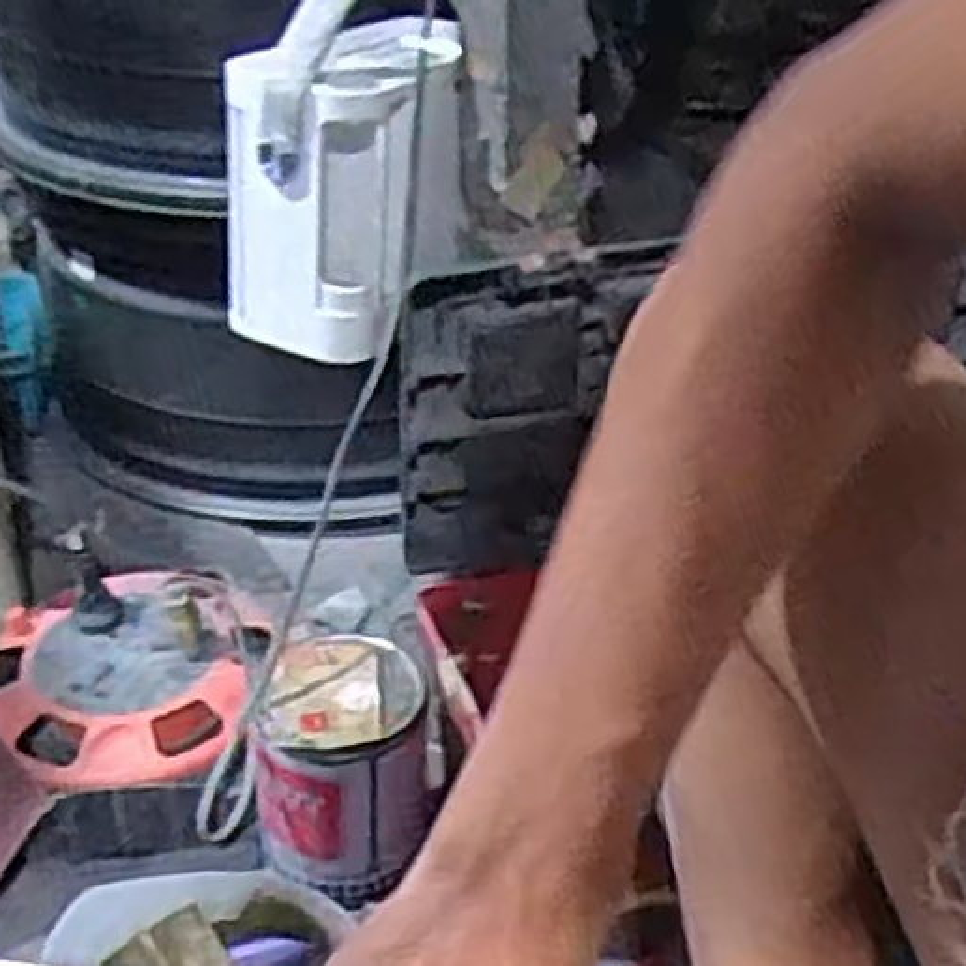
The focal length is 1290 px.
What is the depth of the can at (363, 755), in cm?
78.0
